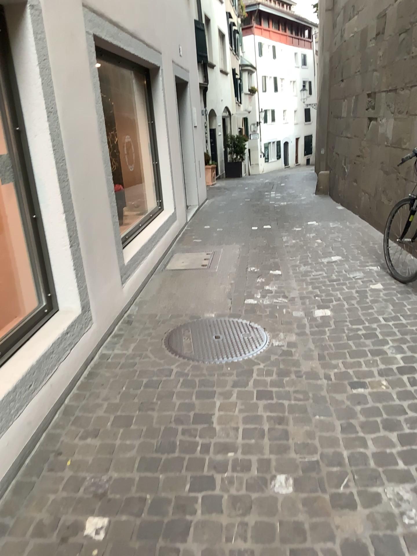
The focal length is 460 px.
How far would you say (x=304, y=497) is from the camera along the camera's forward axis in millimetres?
1828

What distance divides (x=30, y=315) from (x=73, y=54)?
162 cm

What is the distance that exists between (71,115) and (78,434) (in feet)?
6.15

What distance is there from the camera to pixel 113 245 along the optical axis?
11.3 feet

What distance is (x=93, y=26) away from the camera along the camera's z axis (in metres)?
3.30

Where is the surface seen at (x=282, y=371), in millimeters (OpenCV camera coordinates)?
(433, 563, 2744)

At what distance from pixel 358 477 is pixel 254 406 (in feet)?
2.18

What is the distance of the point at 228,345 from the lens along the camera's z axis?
310cm

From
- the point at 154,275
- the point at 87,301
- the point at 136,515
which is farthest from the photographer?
the point at 154,275

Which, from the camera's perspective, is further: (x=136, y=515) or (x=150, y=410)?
(x=150, y=410)

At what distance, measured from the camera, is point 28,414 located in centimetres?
215

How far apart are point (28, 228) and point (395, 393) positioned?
223cm

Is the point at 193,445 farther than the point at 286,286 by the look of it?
No

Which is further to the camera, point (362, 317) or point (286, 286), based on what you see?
point (286, 286)

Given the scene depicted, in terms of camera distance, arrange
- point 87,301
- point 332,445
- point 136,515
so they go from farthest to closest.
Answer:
point 87,301 > point 332,445 > point 136,515

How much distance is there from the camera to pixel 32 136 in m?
2.52

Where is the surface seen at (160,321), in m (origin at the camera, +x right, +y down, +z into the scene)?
(-0.37, 0.34, 3.54)

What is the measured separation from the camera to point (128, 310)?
374cm

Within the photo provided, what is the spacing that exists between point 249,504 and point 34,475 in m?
0.96

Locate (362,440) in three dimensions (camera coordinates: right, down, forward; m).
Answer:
(0.70, 0.75, 2.11)

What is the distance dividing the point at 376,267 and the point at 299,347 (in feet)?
5.61

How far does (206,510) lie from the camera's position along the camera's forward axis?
1.81 metres

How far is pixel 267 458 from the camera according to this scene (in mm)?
2059
